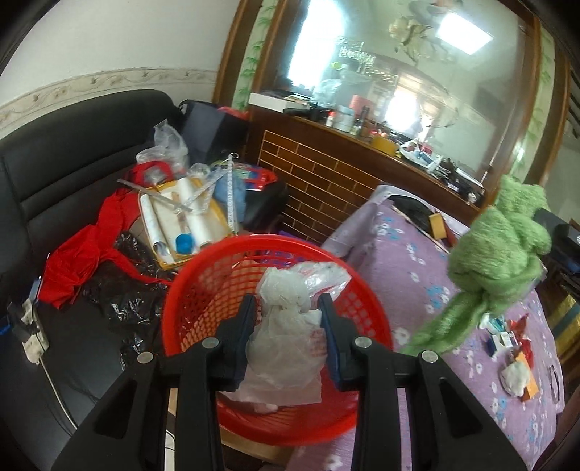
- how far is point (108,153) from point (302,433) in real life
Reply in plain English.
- The vector from point (302,433) to point (108,153) has a length of 0.962 meters.
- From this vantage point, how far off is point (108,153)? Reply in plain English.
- The distance between the camera and point (108,153) comes out to 0.587 meters.
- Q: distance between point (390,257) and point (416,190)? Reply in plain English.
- Point (416,190) lies at a distance from point (390,257) of about 0.612 meters.
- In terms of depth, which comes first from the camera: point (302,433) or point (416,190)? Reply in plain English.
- Looking at point (302,433) and point (416,190), the camera sits closer to point (302,433).
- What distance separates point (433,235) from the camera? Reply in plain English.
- Point (433,235) is at a depth of 0.466 meters.
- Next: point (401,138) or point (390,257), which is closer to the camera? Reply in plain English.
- Comparing point (401,138) and point (390,257), the smaller distance from the camera belongs to point (390,257).
